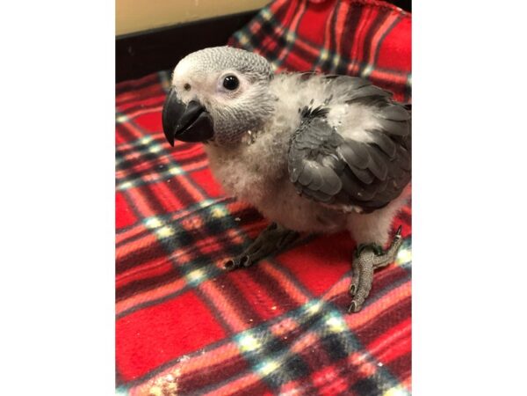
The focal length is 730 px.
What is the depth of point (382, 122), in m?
0.411
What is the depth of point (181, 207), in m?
0.528
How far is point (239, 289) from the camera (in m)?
0.460
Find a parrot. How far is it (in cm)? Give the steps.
Position in the image: (299, 151)
Edges: (177, 64), (401, 238)
Apparent size = sqrt((401 - 177)^2 + (238 - 64)^2) = 284 px
Real size: about 16.0 cm
Distance = focal length * real size / apparent size = 730 * 16.0 / 284 = 41.1 cm
